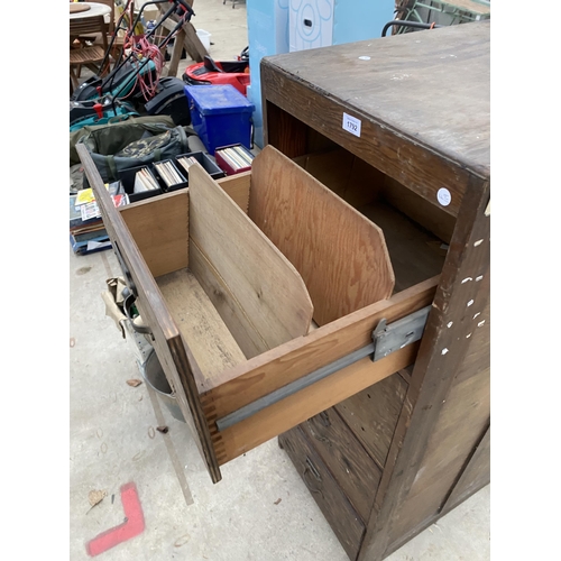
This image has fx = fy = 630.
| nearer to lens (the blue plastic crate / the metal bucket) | The metal bucket |
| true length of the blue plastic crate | 0.40 m |
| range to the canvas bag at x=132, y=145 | 2.81 m |
